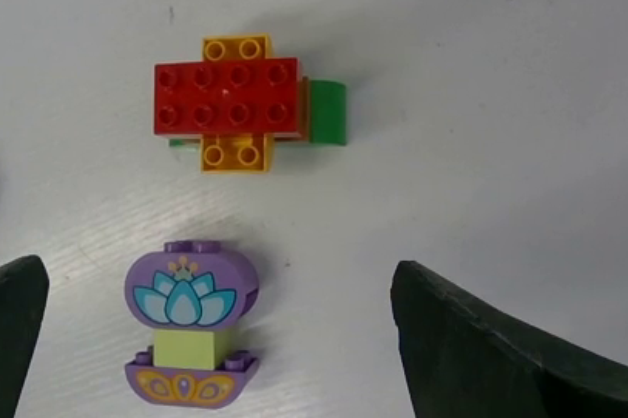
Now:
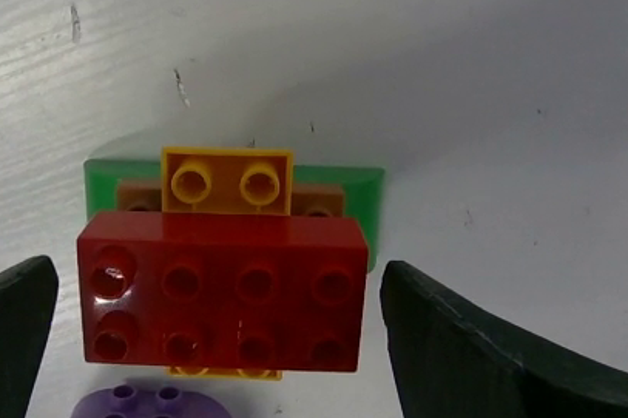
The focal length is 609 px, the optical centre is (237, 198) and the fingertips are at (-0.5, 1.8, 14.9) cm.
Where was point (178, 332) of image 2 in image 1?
[199, 105]
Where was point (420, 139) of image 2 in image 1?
[367, 65]
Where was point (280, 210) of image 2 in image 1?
[259, 58]
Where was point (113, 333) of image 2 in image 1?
[168, 108]
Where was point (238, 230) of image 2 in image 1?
[234, 62]
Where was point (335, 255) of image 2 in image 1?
[280, 62]
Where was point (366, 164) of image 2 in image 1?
[333, 80]
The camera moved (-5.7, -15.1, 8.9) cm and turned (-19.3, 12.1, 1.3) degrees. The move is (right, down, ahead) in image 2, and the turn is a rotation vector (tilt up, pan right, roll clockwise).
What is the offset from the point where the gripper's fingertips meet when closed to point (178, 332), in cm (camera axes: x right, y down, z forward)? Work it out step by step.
Match in image 1: (199, 105)
Lens distortion: small
Corrected for the turn = (199, 105) rotated by (19.3, -12.1, -1.3) degrees = (47, -133)
Disparity in y = -133 - 332 = -465 px
Pixels from centre = -133 - 198 = -331 px
Depth = (focal length · move down - pixels from centre · move ahead) / disparity = (609 · (-15.1) - (-331) · 8.9) / (-465) = (-9195.9 - (-2945.9)) / (-465) = -6250 / (-465) = 13.4 cm
Right of the camera = (x - centre x) · depth / focal length = (178 - 237) · 13.4 / 609 = -1.3 cm
Down from the camera = (y - centre y) · depth / focal length = (332 - 198) · 13.4 / 609 = 2.9 cm
Offset = (right, down, depth) - fingertips = (-1.3, 2.9, 13.4) - (-0.5, 1.8, 14.9) = (-0.8, 1.1, -1.5) cm
If I closed now, would that point be between the fingertips? yes
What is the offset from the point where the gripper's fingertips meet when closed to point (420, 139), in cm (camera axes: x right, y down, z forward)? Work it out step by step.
Match in image 1: (367, 65)
Lens distortion: small
Corrected for the turn = (367, 65) rotated by (19.3, -12.1, -1.3) degrees = (238, -173)
Disparity in y = -173 - 139 = -312 px
Pixels from centre = -173 - 198 = -371 px
Depth = (focal length · move down - pixels from centre · move ahead) / disparity = (609 · (-15.1) - (-371) · 8.9) / (-312) = (-9195.9 - (-3301.9)) / (-312) = -5894 / (-312) = 18.9 cm
Right of the camera = (x - centre x) · depth / focal length = (420 - 237) · 18.9 / 609 = 5.7 cm
Down from the camera = (y - centre y) · depth / focal length = (139 - 198) · 18.9 / 609 = -1.8 cm
Offset = (right, down, depth) - fingertips = (5.7, -1.8, 18.9) - (-0.5, 1.8, 14.9) = (6.2, -3.6, 4.0) cm
If I closed now, would that point be between the fingertips? no
